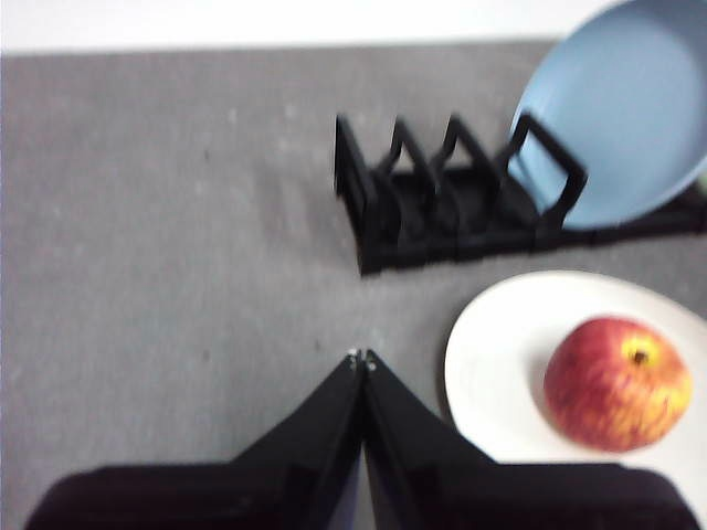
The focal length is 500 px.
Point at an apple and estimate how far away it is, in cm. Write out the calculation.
Pixel: (616, 385)
Edges: (566, 434), (663, 337)
Span in the image = √((663 - 566)² + (434 - 337)²) = 137 px
Physical span ≈ 7.6 cm
Depth = focal length · physical span / span in the image = 500 · 7.6 / 137 = 27.7 cm
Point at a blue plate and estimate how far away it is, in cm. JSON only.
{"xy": [620, 91], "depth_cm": 42.5}
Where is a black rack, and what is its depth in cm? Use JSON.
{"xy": [399, 236], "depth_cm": 39.3}
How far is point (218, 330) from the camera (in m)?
0.349
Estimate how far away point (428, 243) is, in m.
0.395
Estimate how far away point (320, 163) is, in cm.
50.2
